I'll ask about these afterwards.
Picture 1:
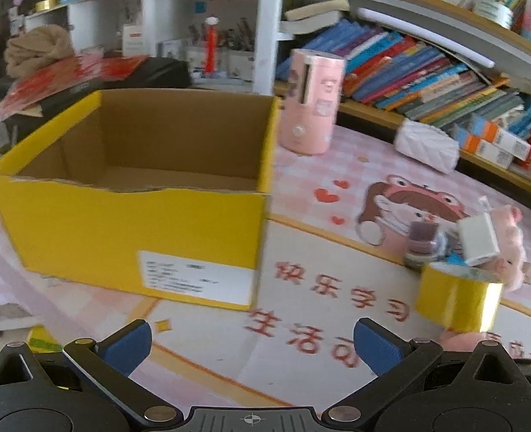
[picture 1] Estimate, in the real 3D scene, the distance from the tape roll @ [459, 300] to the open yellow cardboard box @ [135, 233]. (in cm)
Approx. 24.3 centimetres
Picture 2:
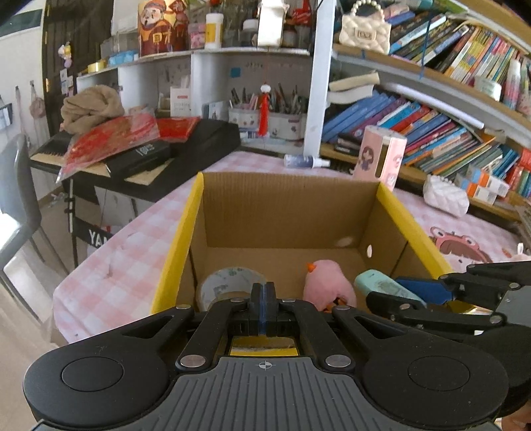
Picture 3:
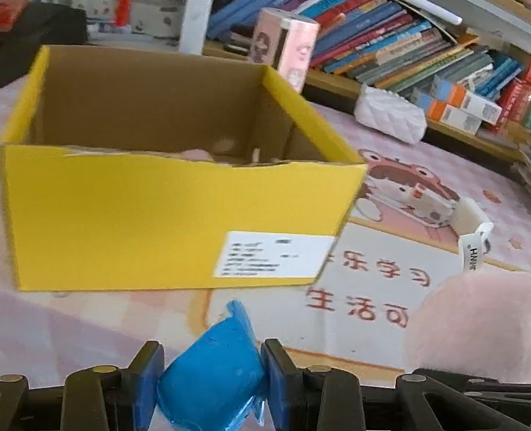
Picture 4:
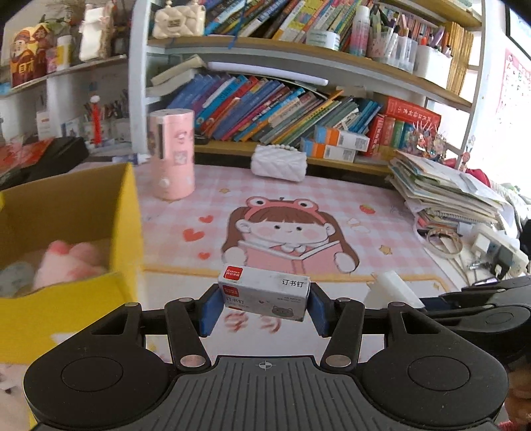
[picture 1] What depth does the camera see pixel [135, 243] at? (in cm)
Approx. 21.2 centimetres
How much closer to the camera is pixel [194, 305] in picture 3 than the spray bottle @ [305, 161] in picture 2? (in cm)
28.4 centimetres
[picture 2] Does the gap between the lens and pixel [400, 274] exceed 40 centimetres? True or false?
False
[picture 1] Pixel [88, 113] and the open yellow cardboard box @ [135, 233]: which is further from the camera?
Pixel [88, 113]
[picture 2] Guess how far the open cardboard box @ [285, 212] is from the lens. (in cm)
Approx. 32.0 centimetres
